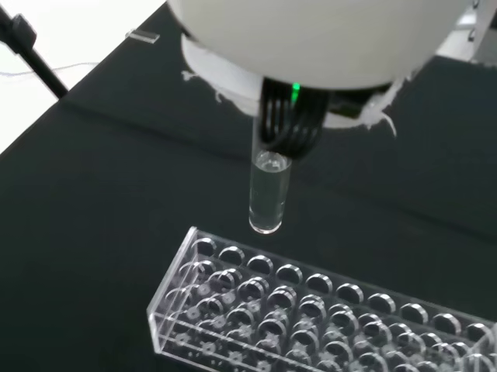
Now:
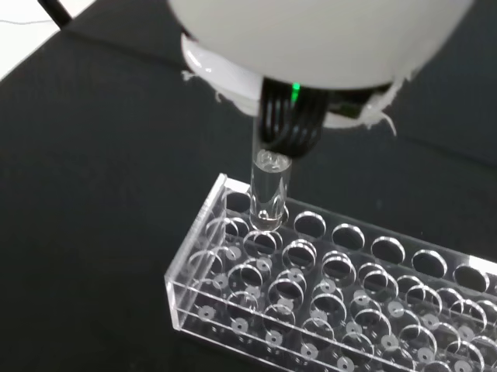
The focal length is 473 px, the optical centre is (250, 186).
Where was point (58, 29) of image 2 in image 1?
[56, 102]
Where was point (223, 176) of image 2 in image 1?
[193, 228]
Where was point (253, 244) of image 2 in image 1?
[218, 281]
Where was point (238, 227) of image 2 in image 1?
[205, 269]
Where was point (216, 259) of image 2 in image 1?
[189, 294]
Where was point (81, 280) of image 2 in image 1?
[79, 315]
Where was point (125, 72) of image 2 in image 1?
[114, 138]
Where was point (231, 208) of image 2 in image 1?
[201, 253]
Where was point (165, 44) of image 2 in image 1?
[147, 114]
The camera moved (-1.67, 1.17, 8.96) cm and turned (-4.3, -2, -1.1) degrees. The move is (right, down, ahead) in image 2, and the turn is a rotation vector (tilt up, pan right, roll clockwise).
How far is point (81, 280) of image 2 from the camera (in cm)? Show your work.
In image 1: (79, 315)
Lens distortion: small
Without the rotation = (79, 315) rotated by (4.3, 2, 1.1) degrees = (98, 273)
Shift in x = 98 − 81 = 17 px
Pixels from centre = 98 − 250 = -152 px
Depth = (focal length × move right − pixels from centre × move ahead) ÷ shift = (473 × (-1.67) − (-152) × 8.96) ÷ 17 = (-789.91 − (-1361.92)) ÷ 17 = 572.01 ÷ 17 = 33.6 cm
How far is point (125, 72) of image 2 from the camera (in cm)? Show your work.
In image 1: (114, 138)
Lens distortion: small
Without the rotation = (114, 138) rotated by (4.3, 2, 1.1) degrees = (132, 100)
Shift in y = 100 − 72 = 28 px
Pixels from centre = 100 − 186 = -86 px
Depth = (focal length × move down − pixels from centre × move ahead) ÷ shift = (473 × 1.17 − (-86) × 8.96) ÷ 28 = (553.41 − (-770.56)) ÷ 28 = 1323.97 ÷ 28 = 47.3 cm
